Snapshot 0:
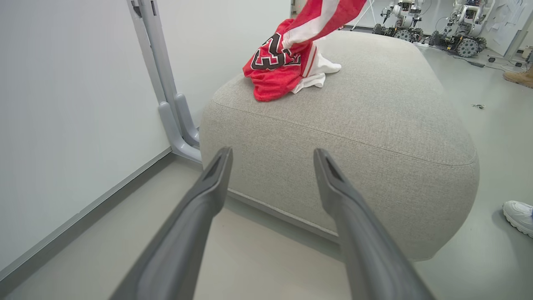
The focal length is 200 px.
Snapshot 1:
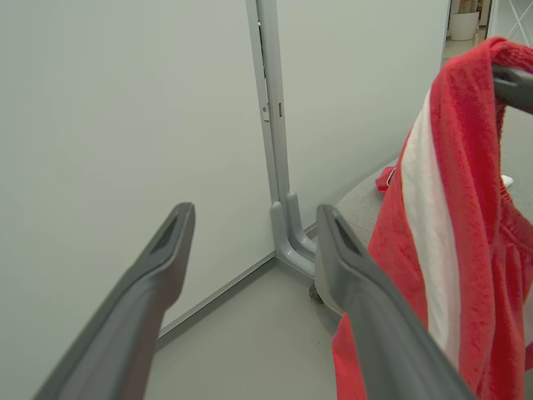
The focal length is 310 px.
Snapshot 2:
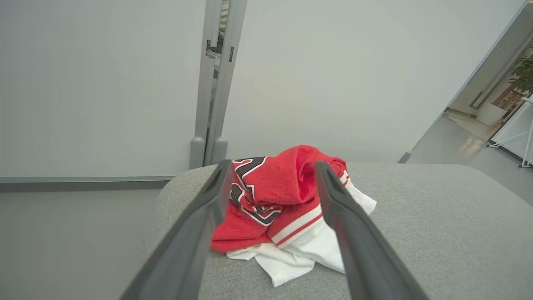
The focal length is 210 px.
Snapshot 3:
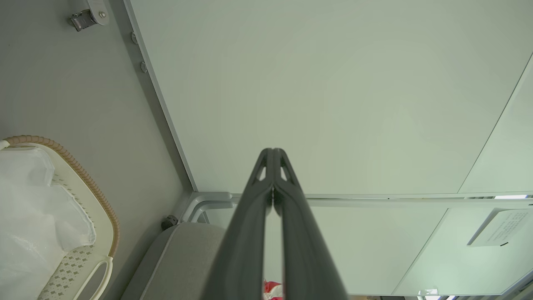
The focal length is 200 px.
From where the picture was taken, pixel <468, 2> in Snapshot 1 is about 408.1 centimetres away.
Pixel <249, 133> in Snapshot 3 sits 74.5 centimetres from the camera.
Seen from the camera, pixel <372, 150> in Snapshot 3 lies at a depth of 73.4 centimetres.
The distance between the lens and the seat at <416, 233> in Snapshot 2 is 34.0 centimetres.
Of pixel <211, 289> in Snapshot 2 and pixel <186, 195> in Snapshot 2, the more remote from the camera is pixel <186, 195> in Snapshot 2.
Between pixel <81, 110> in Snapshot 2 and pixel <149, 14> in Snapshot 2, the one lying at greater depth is pixel <81, 110> in Snapshot 2.
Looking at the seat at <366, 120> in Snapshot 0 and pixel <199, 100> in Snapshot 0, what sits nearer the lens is the seat at <366, 120> in Snapshot 0.
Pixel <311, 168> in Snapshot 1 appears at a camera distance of 96.2 centimetres.
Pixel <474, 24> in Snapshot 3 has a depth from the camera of 48.6 centimetres.
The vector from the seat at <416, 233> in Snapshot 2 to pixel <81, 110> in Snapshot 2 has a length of 75.0 centimetres.
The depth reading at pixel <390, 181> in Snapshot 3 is 80.1 centimetres.
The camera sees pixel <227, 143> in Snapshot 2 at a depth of 67.2 centimetres.
